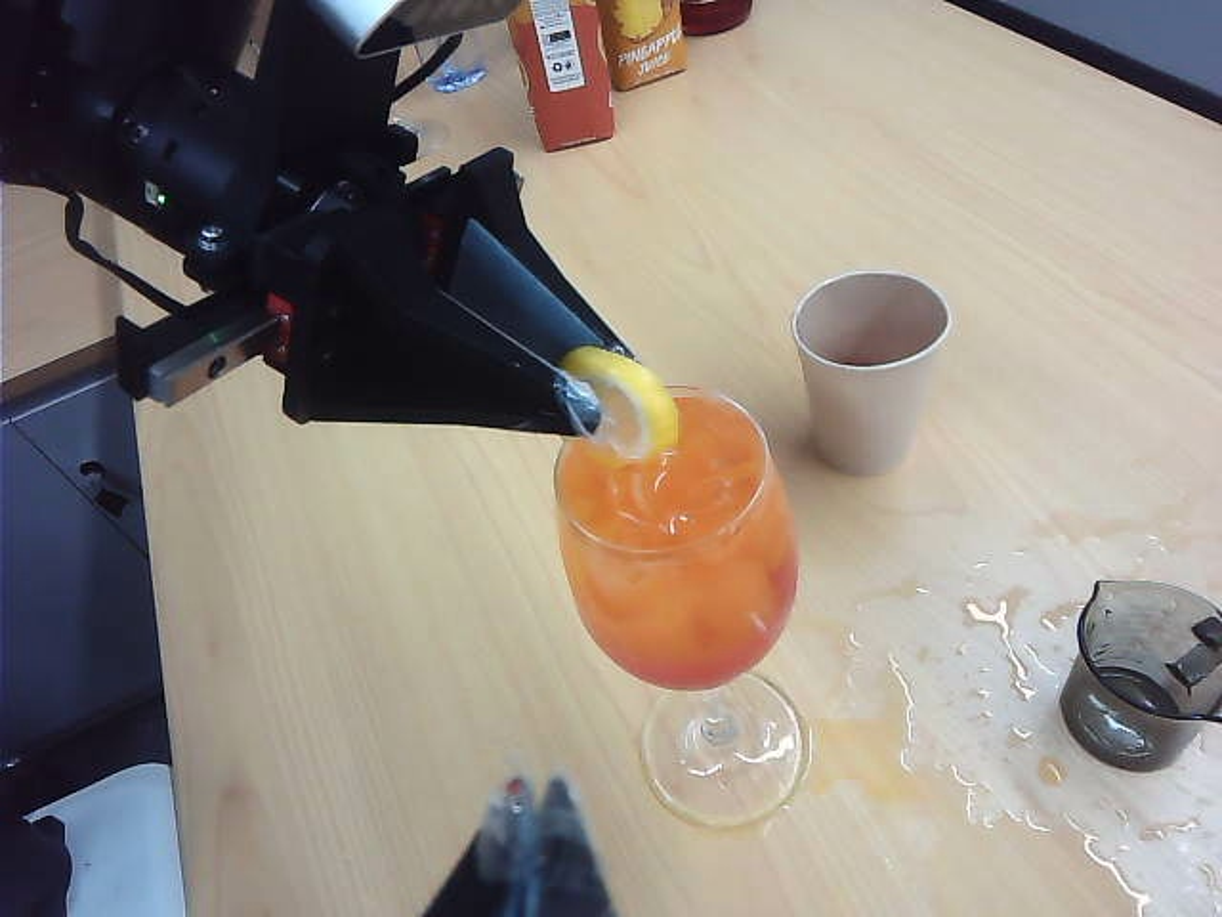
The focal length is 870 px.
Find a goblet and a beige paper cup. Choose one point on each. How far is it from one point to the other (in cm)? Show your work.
Goblet: pixel (678, 554), depth ≈ 23.8 cm
Beige paper cup: pixel (869, 373), depth ≈ 41.6 cm
Gap in the image plane ≈ 12.3 cm
Depth gap = 41.6 - 23.8 = 17.8 cm
Total distance = sqrt(gap in the image plane^2 + depth gap^2) = sqrt(12.3^2 + 17.8^2) = 21.6 cm
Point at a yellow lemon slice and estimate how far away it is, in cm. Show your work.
Location: (629, 400)
Edges: (603, 350), (651, 456)
Size in the image = sqrt((651 - 603)^2 + (456 - 350)^2) = 116 px
Physical size ≈ 3.5 cm
Depth = focal length * physical size / size in the image = 870 * 3.5 / 116 = 26.2 cm
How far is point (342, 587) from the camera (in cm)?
50.3
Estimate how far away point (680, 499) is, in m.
0.251
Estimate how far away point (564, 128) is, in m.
0.770
